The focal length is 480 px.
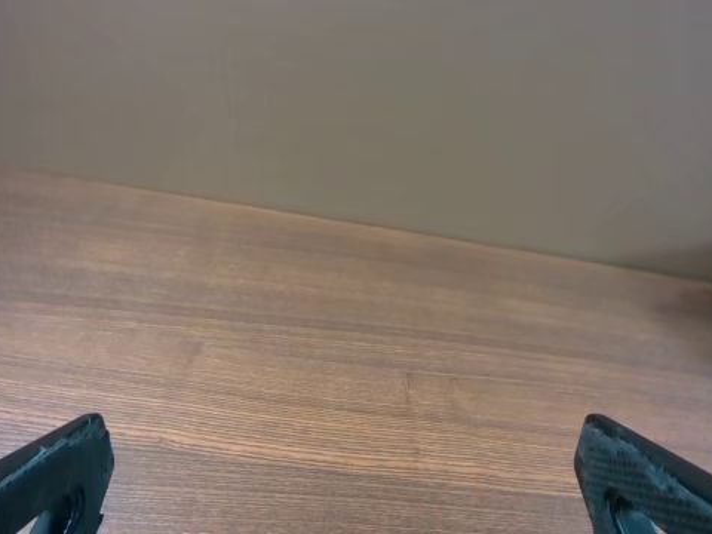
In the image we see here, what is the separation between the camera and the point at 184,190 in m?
0.60

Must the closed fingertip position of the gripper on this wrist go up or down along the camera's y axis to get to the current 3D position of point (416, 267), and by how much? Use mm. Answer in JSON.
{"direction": "up", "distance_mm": 33}

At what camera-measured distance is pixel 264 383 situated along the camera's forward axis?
0.35 m

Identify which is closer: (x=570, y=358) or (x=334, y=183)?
(x=570, y=358)

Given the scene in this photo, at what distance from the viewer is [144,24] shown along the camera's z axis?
49.6 centimetres

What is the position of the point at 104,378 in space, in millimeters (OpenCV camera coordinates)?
(-169, 75, 319)

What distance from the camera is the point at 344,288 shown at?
480 mm

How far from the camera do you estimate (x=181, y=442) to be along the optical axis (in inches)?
11.38

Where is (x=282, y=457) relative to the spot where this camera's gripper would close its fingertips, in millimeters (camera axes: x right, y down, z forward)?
(-43, 83, 199)

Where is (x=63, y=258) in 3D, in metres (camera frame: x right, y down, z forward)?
(-0.265, -0.007, 0.428)

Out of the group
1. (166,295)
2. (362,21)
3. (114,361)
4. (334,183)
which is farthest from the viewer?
(334,183)

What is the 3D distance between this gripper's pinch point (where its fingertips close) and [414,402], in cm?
27.6

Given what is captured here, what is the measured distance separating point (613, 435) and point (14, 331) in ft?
1.27

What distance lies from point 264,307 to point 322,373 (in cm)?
9.2

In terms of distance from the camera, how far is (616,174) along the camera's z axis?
0.60 metres

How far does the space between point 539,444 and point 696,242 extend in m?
0.49

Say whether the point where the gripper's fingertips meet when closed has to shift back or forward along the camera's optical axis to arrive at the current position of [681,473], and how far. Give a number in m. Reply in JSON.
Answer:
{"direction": "back", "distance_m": 0.026}

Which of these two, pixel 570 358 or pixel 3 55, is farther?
pixel 3 55

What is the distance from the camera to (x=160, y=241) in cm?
48.8

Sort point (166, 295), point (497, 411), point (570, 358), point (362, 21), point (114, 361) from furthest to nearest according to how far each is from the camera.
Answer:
1. point (362, 21)
2. point (570, 358)
3. point (166, 295)
4. point (497, 411)
5. point (114, 361)

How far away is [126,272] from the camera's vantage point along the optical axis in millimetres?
429

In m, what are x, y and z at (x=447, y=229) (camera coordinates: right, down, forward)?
(0.121, -0.050, 0.642)

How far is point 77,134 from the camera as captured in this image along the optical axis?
0.56 meters

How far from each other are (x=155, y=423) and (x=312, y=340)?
0.462 ft

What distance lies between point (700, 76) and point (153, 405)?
25.31 inches

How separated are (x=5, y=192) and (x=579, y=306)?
25.46 inches

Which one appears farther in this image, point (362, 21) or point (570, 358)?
point (362, 21)
